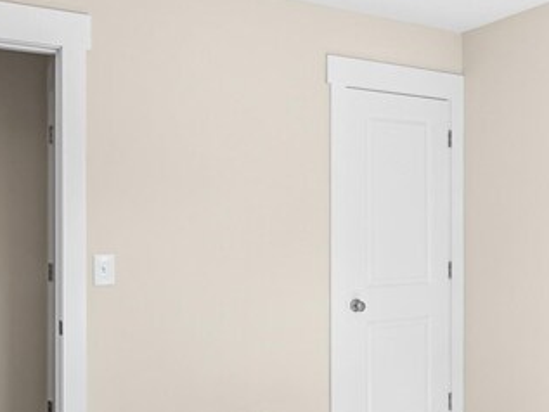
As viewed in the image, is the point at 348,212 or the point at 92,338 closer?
the point at 92,338

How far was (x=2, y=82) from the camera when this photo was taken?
11.6 feet

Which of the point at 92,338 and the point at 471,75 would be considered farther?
the point at 471,75

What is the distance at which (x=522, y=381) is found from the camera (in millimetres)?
3175

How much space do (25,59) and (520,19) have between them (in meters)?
2.62

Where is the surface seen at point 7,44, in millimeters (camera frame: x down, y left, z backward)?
(-614, 1012, -2479)

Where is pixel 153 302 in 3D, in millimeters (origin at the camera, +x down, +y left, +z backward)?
(408, 512, -2713)

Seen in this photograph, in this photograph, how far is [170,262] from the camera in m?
2.75

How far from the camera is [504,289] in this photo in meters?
3.30

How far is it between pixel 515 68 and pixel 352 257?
4.15 feet

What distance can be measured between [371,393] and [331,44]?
5.87 ft

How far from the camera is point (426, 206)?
347cm

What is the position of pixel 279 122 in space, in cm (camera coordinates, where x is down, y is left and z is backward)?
(-39, -3, -303)

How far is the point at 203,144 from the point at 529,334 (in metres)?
1.85

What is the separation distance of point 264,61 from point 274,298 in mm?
1106

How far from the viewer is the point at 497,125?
3352 millimetres

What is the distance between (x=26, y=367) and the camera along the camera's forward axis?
354 cm

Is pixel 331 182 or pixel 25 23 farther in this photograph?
pixel 331 182

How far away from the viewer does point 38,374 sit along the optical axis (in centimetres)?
356

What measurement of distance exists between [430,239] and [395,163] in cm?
47

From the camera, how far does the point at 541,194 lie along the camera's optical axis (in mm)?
3092
